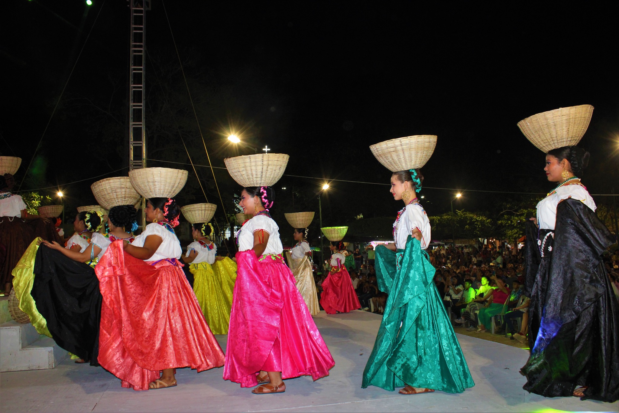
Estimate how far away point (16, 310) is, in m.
5.13
